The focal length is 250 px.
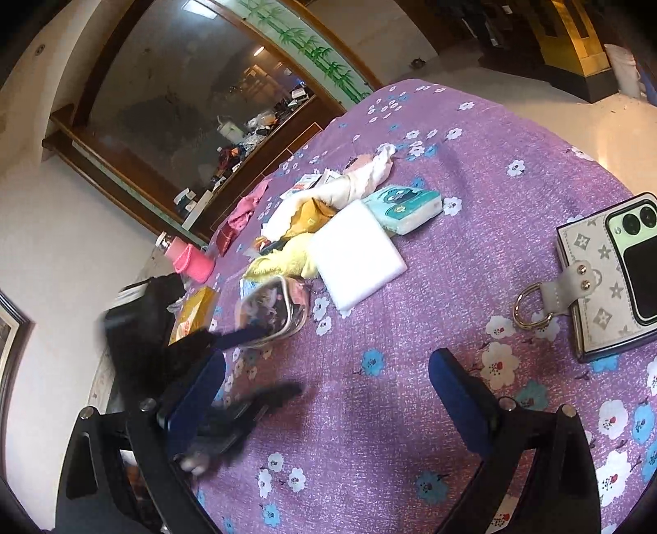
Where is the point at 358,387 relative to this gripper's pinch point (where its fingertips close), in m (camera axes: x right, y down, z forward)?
(0.021, 0.043, 0.039)

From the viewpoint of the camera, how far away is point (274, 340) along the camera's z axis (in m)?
0.27

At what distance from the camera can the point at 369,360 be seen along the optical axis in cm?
17.6

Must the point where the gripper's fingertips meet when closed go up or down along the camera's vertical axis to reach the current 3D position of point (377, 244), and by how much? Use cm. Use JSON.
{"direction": "up", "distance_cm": 6.3}

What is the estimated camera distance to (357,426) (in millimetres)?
149

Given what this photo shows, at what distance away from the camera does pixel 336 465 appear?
13.8cm

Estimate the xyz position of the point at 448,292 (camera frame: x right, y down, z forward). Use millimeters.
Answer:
(83, 11, 159)

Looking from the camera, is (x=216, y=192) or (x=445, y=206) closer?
(x=445, y=206)

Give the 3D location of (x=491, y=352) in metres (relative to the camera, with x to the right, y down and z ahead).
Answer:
(0.093, 0.043, 0.116)

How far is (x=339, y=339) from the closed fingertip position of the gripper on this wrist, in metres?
0.08

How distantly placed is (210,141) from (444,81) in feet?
8.84

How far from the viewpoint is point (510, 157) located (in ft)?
0.54

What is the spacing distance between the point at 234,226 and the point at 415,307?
1.995 ft

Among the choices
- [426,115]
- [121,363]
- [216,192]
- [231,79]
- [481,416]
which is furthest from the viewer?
[216,192]

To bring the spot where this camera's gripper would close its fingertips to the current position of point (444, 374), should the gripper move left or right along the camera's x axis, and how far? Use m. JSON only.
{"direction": "right", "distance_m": 0.047}

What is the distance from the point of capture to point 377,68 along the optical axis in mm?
2966

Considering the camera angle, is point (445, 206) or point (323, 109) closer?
point (445, 206)

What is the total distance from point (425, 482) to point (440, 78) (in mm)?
3568

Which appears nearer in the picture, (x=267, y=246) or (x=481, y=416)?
(x=481, y=416)

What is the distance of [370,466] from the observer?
124mm

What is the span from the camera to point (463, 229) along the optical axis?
0.570 feet

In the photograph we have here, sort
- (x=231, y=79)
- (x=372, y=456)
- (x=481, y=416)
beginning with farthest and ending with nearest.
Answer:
1. (x=231, y=79)
2. (x=372, y=456)
3. (x=481, y=416)

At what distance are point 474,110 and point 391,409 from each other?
34.2 centimetres

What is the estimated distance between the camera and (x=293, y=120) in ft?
3.55

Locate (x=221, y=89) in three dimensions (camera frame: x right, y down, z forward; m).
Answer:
(-0.608, -1.071, 1.050)

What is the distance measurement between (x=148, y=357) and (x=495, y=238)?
25.6cm

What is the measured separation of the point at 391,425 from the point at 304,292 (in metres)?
0.17
